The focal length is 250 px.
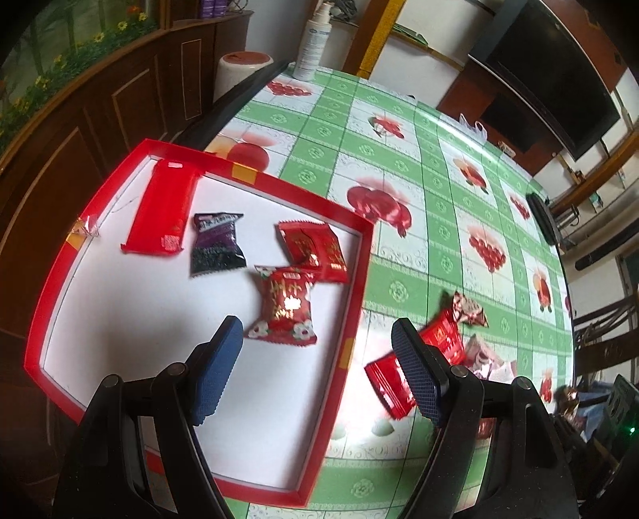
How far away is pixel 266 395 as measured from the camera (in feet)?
0.542

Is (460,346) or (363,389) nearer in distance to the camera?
(363,389)

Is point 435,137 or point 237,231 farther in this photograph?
point 435,137

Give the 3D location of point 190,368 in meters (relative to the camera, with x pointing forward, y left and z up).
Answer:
(0.073, 0.045, -0.038)

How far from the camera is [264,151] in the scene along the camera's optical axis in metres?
0.271

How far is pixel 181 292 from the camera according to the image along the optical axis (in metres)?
0.174

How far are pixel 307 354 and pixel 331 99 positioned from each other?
41.3cm

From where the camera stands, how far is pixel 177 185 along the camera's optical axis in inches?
7.63

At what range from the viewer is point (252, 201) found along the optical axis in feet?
0.750

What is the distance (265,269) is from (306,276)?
0.104ft

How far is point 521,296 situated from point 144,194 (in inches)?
20.67

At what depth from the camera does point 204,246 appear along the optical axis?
0.183m

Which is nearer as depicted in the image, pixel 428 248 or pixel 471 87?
pixel 428 248

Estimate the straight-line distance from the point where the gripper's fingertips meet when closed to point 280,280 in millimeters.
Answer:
55

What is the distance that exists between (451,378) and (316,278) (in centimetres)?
14.0

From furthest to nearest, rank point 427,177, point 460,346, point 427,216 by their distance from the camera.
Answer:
point 427,177 > point 427,216 > point 460,346

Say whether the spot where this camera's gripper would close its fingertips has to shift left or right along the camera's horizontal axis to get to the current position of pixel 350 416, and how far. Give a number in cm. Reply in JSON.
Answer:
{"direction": "right", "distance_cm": 2.9}

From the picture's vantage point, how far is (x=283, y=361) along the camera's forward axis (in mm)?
180

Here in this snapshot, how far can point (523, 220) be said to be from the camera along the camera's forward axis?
1.328ft

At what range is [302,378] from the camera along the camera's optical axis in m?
0.179

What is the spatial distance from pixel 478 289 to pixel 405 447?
21.5 cm

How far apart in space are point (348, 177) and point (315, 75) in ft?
1.007

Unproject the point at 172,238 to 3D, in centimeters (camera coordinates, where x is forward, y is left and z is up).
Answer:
(17.2, 11.5, 1.8)

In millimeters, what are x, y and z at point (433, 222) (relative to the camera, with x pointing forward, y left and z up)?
(299, -156, 52)

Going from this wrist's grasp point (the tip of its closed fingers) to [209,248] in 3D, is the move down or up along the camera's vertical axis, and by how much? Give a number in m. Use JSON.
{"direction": "up", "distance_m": 0.045}

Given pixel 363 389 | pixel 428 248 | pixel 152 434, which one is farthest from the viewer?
pixel 428 248

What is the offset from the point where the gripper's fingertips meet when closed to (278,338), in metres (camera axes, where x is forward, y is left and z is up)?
(0.045, 0.028, -0.023)
